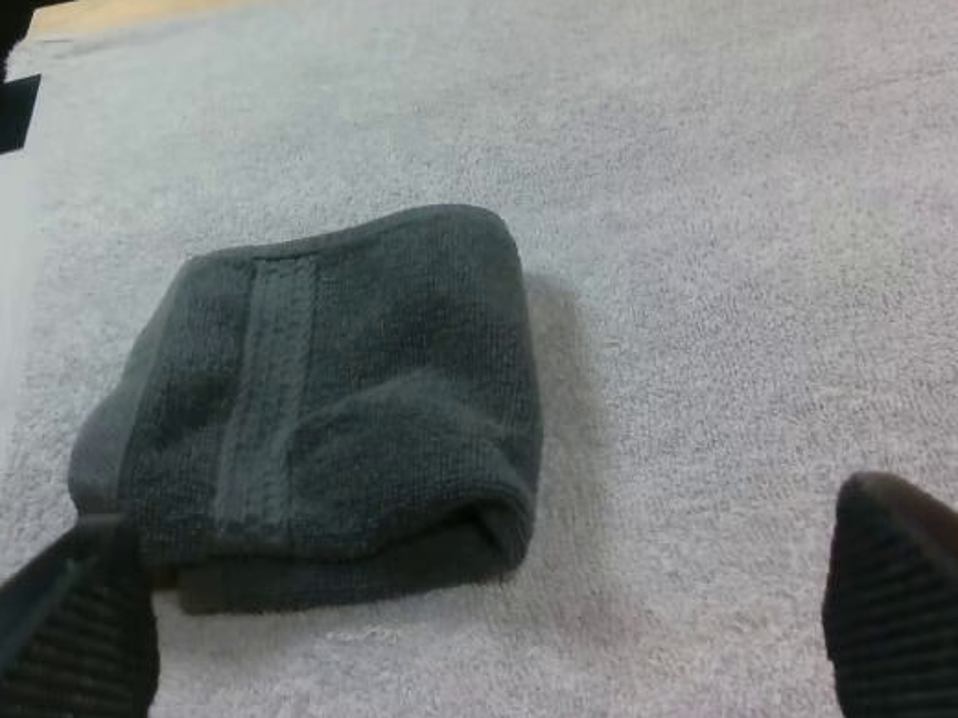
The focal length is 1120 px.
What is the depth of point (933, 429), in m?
0.355
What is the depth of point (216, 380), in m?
0.387
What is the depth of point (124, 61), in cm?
64.1
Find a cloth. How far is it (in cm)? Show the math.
Pixel: (317, 429)
Edge pixels: (72, 457), (534, 380)
Span in pixels = √((534 - 72)² + (457 - 380)²) = 468 px
Real span ≈ 16.2 cm
Distance from the camera = focal length · real span / span in pixels = 1120 · 16.2 / 468 = 38.8 cm
